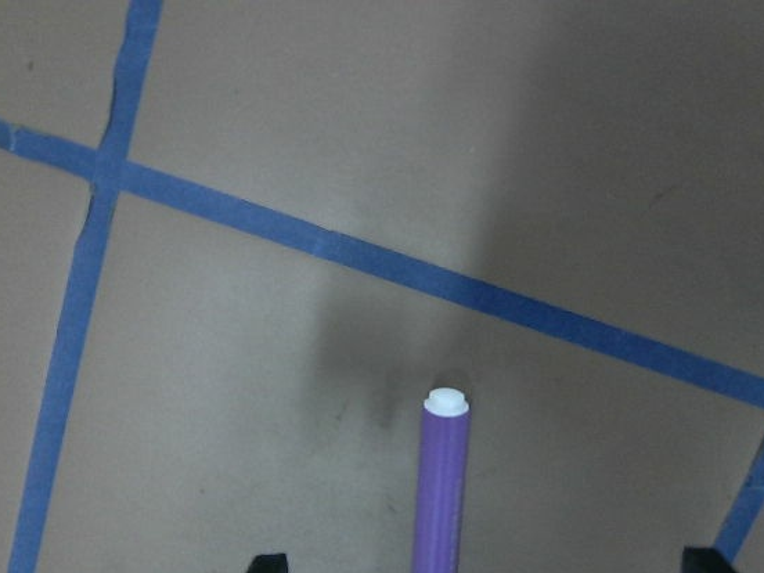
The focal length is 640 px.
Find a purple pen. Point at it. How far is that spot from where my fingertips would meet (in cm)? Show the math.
Where the fingertips would meet: pixel (481, 564), depth ≈ 16.0 cm
Purple pen: pixel (444, 415), depth ≈ 21.0 cm
Ahead = object depth - fingertip depth = 21.0 - 16.0 = 5.0 cm
Right of the fingertips ≈ -0.8 cm
Down from the fingertips ≈ -3.1 cm
Straight-line distance = sqrt(ahead^2 + right^2 + down^2) = sqrt(5.0^2 + (-0.8)^2 + (-3.1)^2) = 5.9 cm
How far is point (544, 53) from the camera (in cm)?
19.7
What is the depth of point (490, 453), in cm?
22.5
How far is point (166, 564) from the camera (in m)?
0.237
